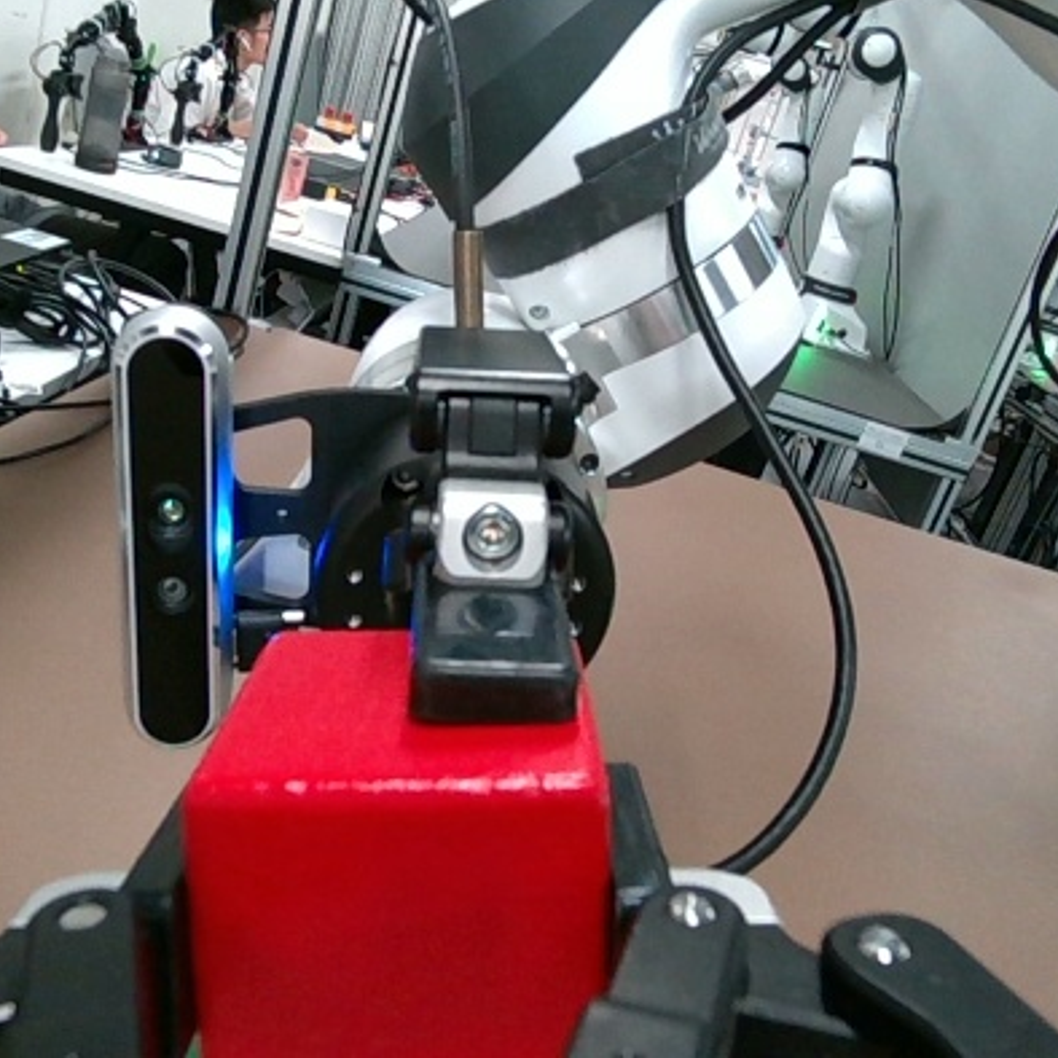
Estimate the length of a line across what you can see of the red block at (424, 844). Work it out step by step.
Actual span ≈ 4.7 cm
Edges: (186, 844), (608, 844)
Apparent span = 608 − 186 = 422 px
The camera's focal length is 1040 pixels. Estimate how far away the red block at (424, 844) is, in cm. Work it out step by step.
Distance from the camera = focal length × actual span / apparent span = 1040 × 4.7 / 422 = 11.6 cm
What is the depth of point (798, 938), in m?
0.546
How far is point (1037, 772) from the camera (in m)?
0.799
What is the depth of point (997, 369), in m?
2.022
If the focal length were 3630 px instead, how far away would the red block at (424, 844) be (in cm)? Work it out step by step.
Distance from the camera = focal length × actual span / apparent span = 3630 × 4.7 / 422 = 40.4 cm
